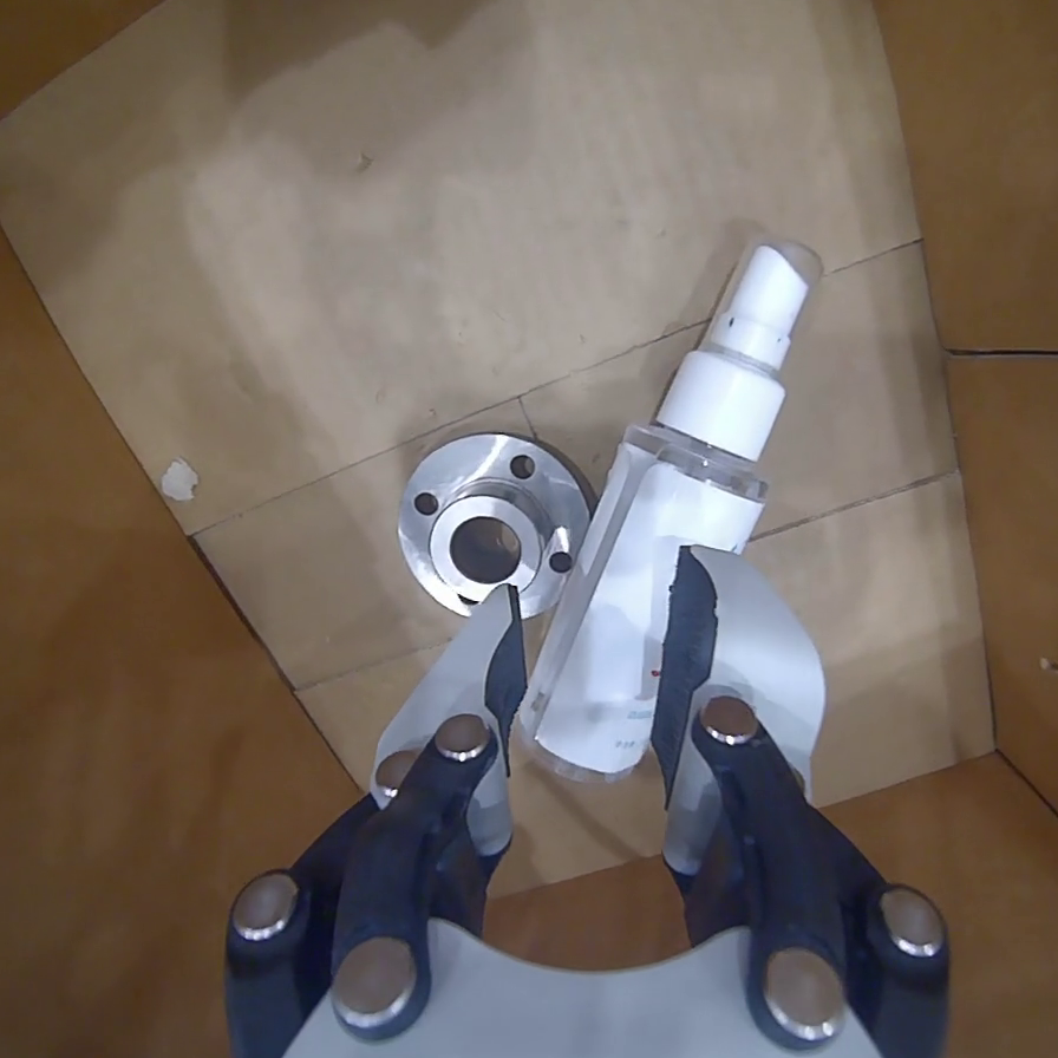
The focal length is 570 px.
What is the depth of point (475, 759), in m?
0.08
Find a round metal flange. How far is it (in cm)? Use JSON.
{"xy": [489, 535], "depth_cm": 15.3}
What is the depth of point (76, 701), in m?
0.12
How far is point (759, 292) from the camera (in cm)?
12.3
